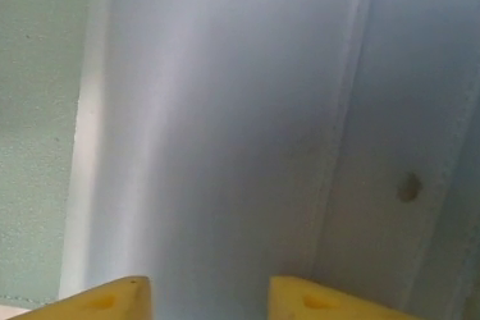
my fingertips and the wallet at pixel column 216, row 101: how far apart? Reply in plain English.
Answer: The Euclidean distance from the gripper fingertips to the wallet at pixel column 216, row 101 is 37 mm.
